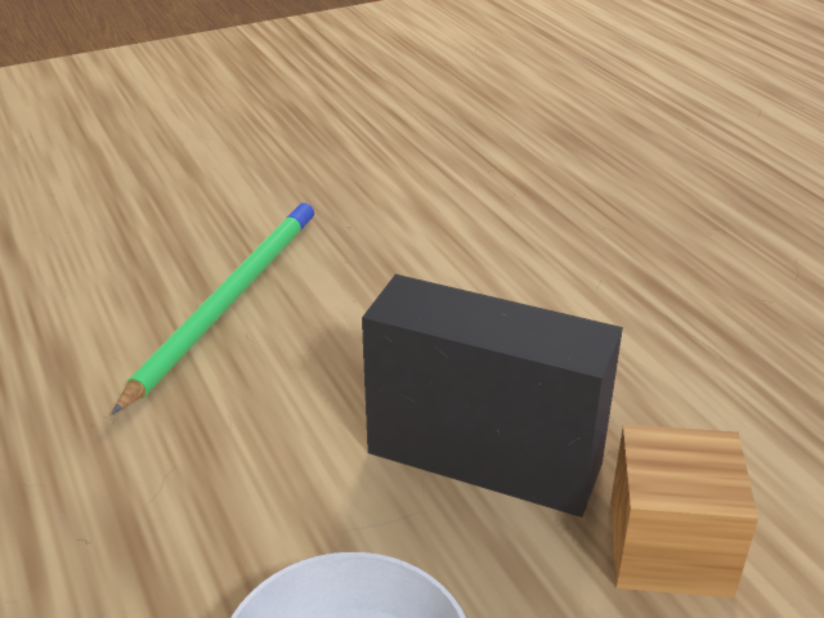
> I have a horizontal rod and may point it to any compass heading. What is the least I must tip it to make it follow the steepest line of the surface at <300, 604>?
83°.
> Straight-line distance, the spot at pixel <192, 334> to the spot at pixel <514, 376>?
13.7 cm.
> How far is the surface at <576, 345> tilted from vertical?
90°.
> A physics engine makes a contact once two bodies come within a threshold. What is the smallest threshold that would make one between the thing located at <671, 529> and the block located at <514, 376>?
0.6 cm.
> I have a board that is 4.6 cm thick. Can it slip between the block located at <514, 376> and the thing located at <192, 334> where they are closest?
Yes.
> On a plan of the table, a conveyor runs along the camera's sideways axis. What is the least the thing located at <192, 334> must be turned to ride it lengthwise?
68°.
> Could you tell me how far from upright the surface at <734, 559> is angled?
0°.
